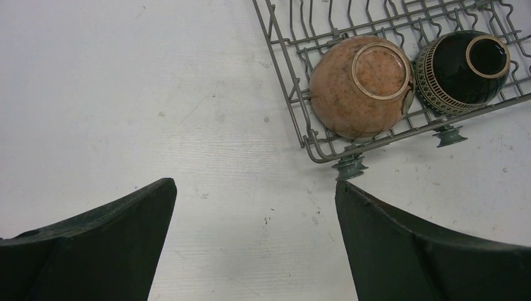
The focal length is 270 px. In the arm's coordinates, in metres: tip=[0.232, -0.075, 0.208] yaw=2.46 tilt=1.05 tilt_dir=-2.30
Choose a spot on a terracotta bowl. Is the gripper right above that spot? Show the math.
Terracotta bowl: pixel (362, 83)
Going straight down, the gripper lands at: (248, 192)
Gap right in the image ≈ 0.119 m
Gap up in the image ≈ 0.116 m
Image right, in the arm's axes = (cos(yaw), sin(yaw)) = (cos(2.46), sin(2.46)) = (-0.777, 0.630)
Image up, in the arm's axes = (-sin(yaw), cos(yaw)) = (-0.630, -0.777)
Move = gap right × image right + gap up × image up = 0.119 × (-0.777, 0.630) + 0.116 × (-0.630, -0.777) = (-0.166, -0.015) m
New position = tip + move = (0.232, -0.075) + (-0.166, -0.015) = (0.066, -0.090) m
Distance to move = √((-0.166)² + (-0.015)²) = 0.167 m
Lined up (within 0.02 m)? 0.167 ≥ 0.02, so no
